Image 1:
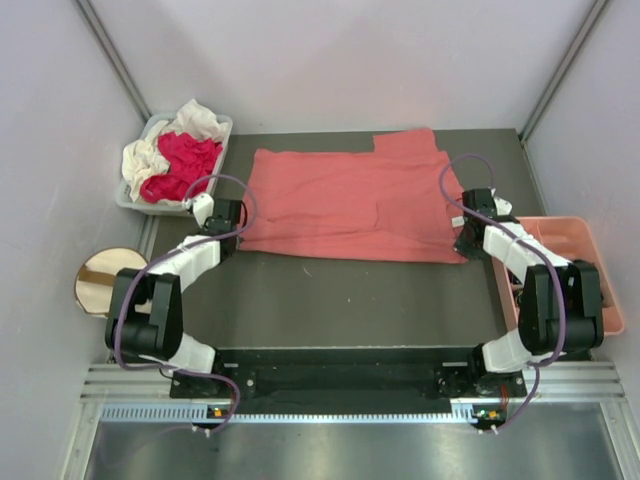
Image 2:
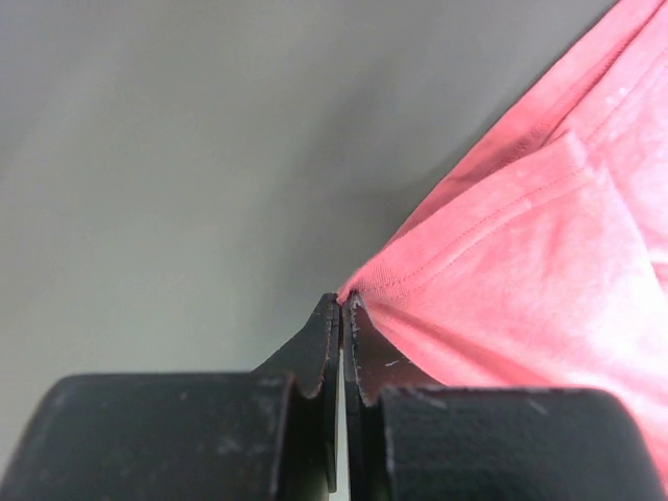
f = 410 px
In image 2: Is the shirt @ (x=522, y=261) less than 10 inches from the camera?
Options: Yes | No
Yes

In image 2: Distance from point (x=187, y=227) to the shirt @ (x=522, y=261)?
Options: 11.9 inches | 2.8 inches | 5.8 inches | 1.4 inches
5.8 inches

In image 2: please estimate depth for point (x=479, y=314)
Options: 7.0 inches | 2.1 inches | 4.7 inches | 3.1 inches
7.0 inches

